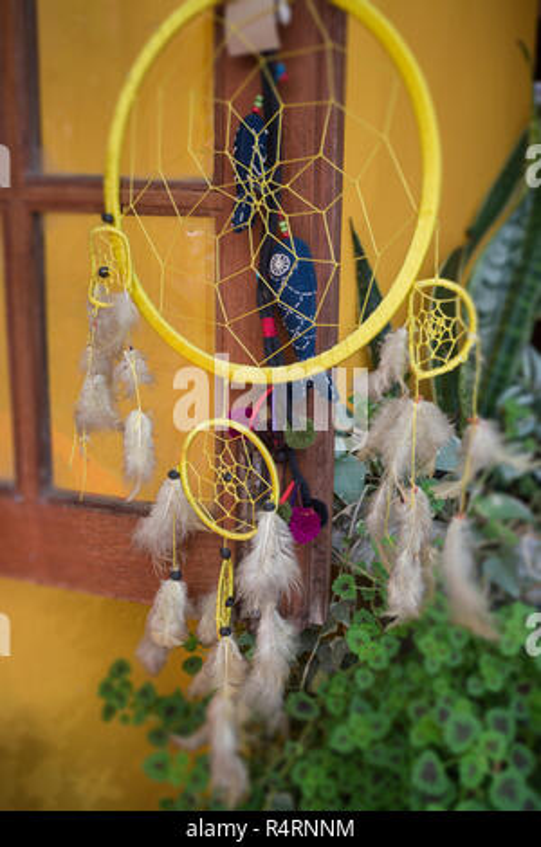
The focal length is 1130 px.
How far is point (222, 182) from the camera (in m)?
0.714
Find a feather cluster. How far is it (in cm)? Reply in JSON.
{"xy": [265, 601], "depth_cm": 70.3}
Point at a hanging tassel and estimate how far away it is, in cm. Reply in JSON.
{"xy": [222, 719], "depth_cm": 68.0}
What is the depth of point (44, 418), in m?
0.821
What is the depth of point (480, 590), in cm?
64.4
